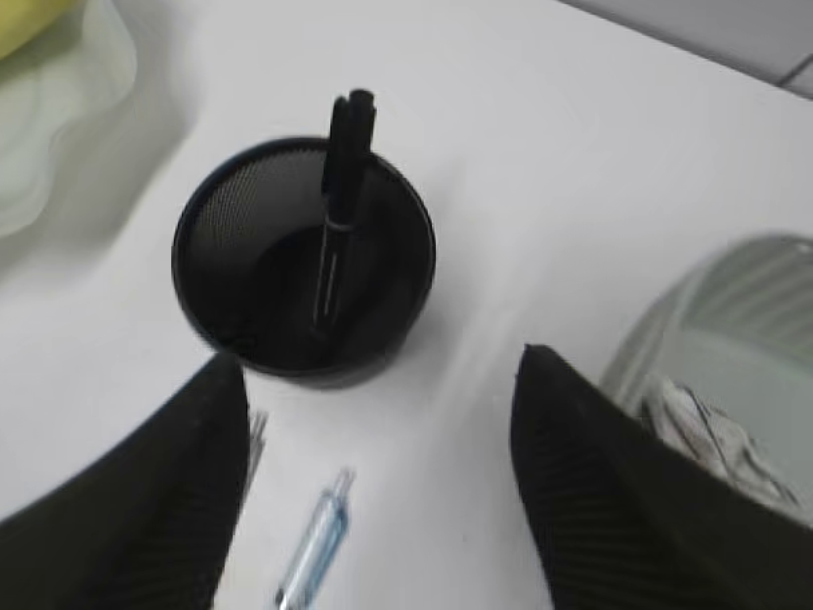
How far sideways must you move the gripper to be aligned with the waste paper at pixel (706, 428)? Right 13.1 cm
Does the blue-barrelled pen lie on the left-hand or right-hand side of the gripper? Left
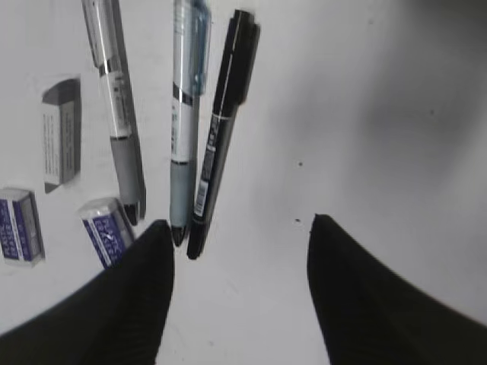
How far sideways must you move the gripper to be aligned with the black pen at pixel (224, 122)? Left 0.7 cm
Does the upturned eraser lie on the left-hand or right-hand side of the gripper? Left
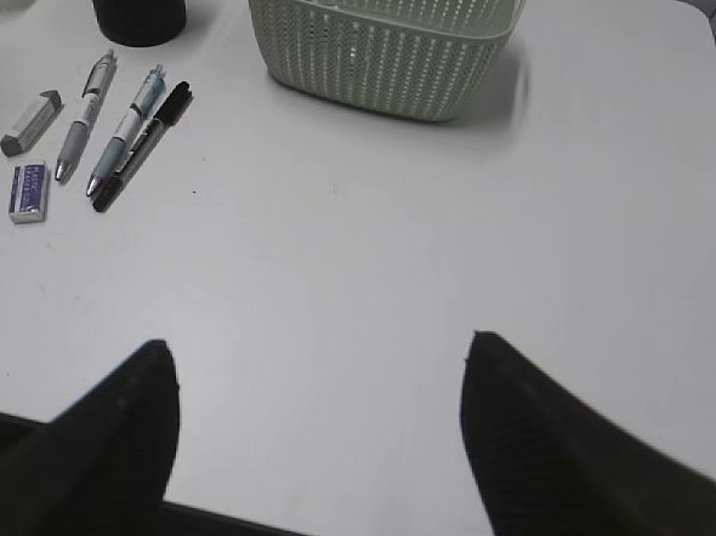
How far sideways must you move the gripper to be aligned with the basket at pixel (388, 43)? Right 5.2 cm
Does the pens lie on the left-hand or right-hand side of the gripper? Left
